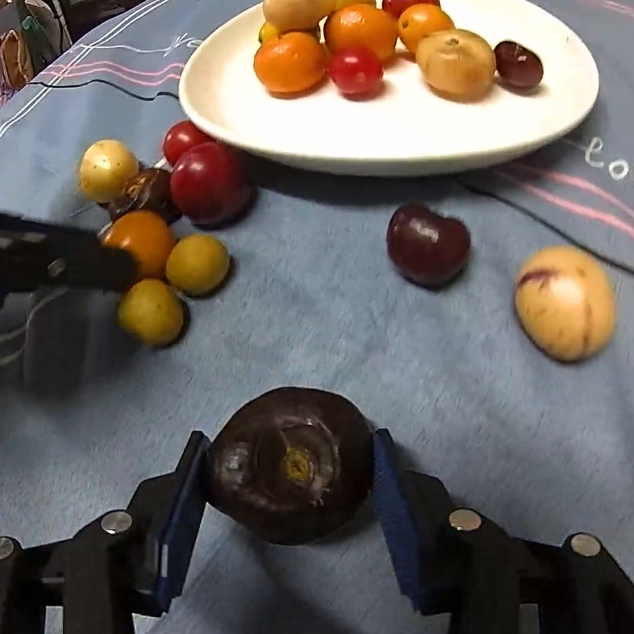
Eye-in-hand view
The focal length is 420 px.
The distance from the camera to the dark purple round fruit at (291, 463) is 4 inches.
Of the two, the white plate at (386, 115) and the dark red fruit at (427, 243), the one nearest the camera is the dark red fruit.
